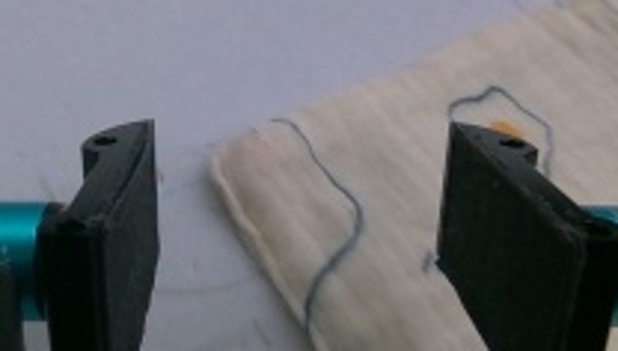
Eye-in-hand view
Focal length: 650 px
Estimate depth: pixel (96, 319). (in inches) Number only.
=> 2.8
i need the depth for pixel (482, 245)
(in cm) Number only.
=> 9.3
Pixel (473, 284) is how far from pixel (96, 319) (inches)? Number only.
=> 2.1
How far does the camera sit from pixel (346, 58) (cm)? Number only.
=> 16.8
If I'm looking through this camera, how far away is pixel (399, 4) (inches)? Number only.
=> 7.3
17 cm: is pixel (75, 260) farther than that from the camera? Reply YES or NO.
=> NO
